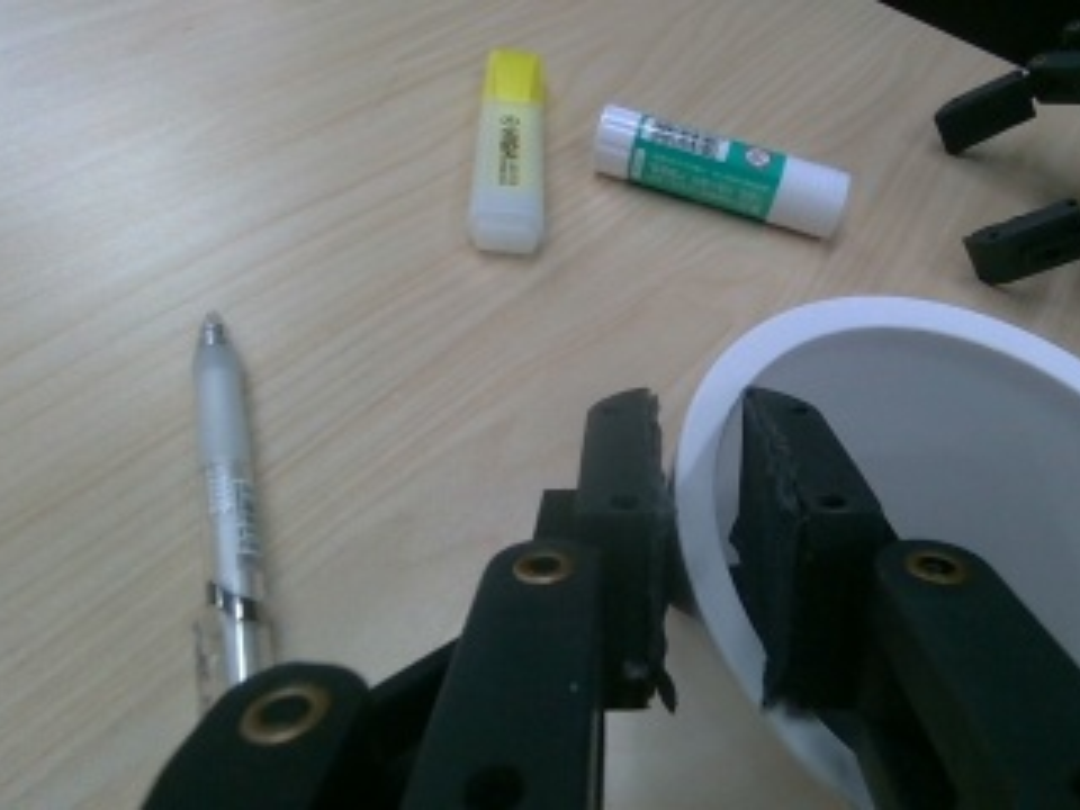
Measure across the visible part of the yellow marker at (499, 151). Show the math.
Actual span ≈ 2.3 cm
Edge pixels: (477, 151), (541, 151)
Span in the image = 541 - 477 = 64 px
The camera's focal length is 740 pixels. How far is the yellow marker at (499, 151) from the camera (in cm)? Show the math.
Distance from the camera = focal length × actual span / span in the image = 740 × 2.3 / 64 = 26.6 cm
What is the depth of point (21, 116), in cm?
25.6
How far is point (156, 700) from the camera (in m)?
0.153
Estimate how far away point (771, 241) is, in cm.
28.4
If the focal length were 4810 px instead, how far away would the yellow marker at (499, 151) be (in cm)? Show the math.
Distance from the camera = focal length × actual span / span in the image = 4810 × 2.3 / 64 = 172.9 cm
